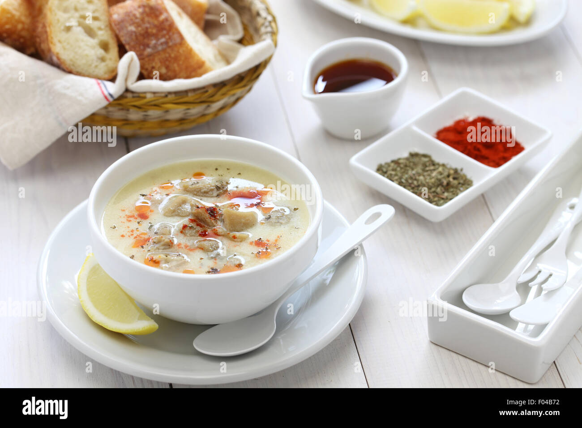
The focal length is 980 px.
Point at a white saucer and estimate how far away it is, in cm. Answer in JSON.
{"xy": [177, 338], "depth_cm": 55.5}
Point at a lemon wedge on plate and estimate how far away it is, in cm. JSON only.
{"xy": [110, 301], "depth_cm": 56.1}
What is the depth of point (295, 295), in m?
0.59
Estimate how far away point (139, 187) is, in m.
0.59
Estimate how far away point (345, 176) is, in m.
0.73
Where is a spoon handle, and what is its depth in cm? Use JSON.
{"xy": [343, 246], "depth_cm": 59.5}
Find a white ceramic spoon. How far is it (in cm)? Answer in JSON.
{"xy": [265, 318], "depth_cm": 55.6}
